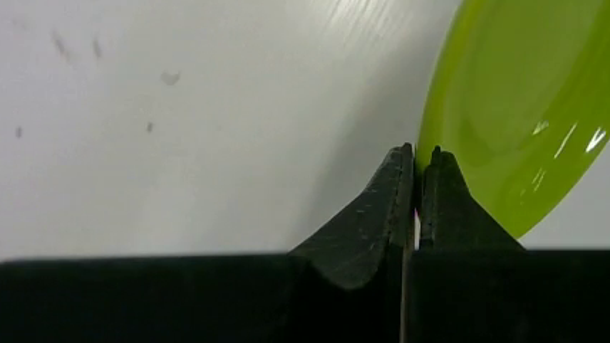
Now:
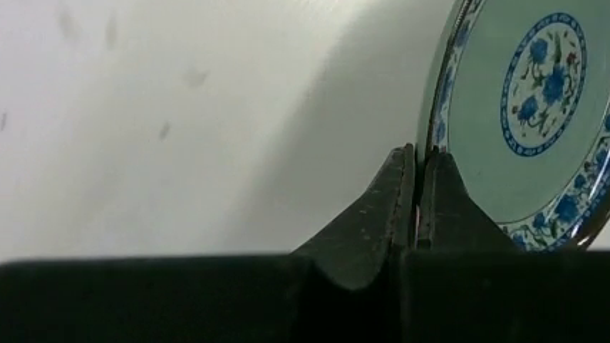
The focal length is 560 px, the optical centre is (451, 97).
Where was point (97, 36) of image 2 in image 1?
[85, 50]
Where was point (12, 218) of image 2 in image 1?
[32, 210]
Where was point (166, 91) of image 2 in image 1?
[146, 90]
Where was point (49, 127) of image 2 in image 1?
[54, 130]
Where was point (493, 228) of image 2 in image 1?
on the gripper
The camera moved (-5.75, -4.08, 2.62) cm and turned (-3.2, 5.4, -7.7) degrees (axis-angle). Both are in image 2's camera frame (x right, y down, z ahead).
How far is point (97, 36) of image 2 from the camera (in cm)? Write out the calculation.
Match in image 1: (85, 50)
Lens distortion: small
With the camera's turn undone = (85, 50) rotated by (3.2, -5.4, 7.7) degrees = (14, -42)
Disparity in x = 14 − 97 = -83 px
Pixels from centre = 14 − 451 = -437 px
Depth = (focal length × move right − pixels from centre × move ahead) ÷ disparity = (560 × (-5.75) − (-437) × 2.62) ÷ (-83) = (-3220 − (-1144.94)) ÷ (-83) = -2075.06 ÷ (-83) = 25.0 cm
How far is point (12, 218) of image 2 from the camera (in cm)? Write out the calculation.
Match in image 1: (32, 210)
Lens distortion: too large to triangulate
Depth ≈ 24.1 cm
